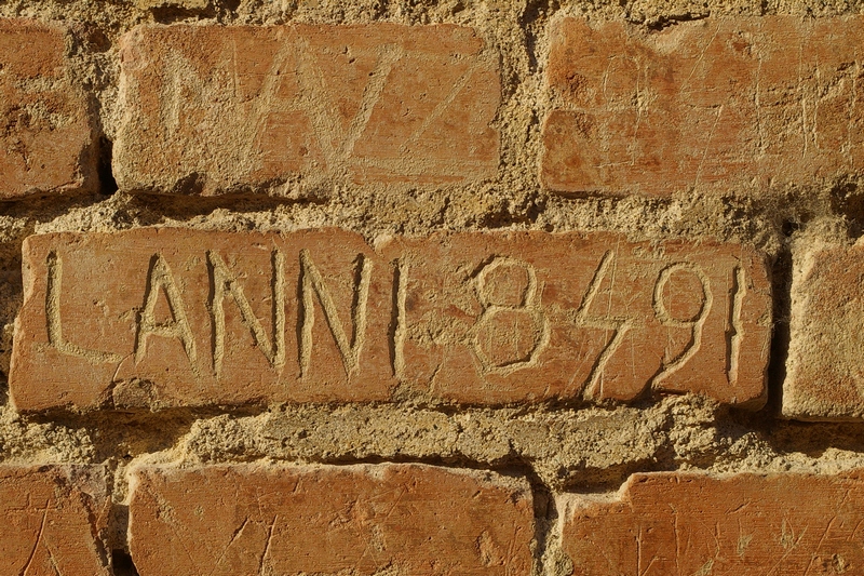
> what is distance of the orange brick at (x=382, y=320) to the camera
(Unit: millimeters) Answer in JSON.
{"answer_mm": 477}
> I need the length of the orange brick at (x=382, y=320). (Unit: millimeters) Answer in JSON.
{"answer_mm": 258}
